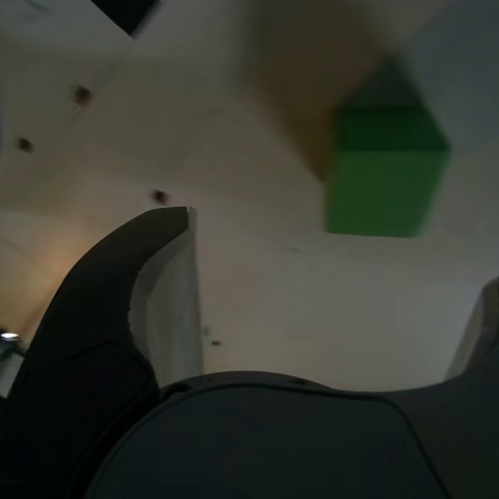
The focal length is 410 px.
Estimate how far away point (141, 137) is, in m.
0.211
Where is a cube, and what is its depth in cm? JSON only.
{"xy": [386, 172], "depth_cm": 15.2}
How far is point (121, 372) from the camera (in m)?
0.068
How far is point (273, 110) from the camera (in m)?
0.186
